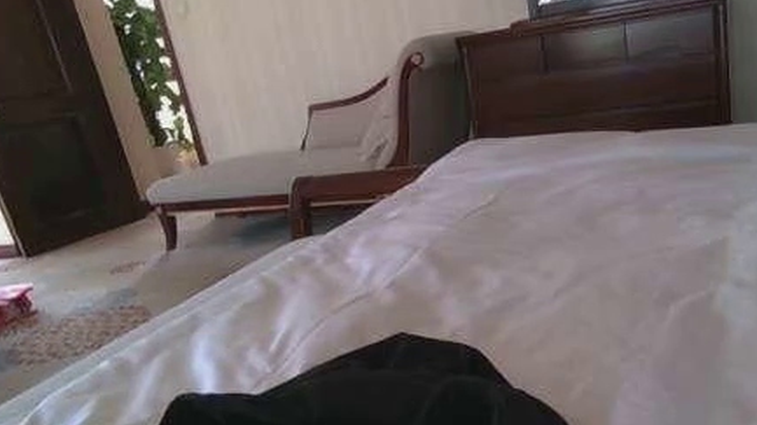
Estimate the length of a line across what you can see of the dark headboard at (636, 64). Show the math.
Physical size ~ 110.8 cm
Endpoints: (468, 76), (728, 58)
Apparent size = sqrt((728 - 468)**2 + (76 - 58)**2) = 261 px
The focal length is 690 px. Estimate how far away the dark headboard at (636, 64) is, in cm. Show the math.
Depth = focal length * physical size / apparent size = 690 * 110.8 / 261 = 292.9 cm
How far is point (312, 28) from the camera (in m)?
3.82
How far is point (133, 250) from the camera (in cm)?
402.5
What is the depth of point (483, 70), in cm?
307.7
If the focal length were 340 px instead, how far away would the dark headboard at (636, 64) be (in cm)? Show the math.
Depth = focal length * physical size / apparent size = 340 * 110.8 / 261 = 144.3 cm
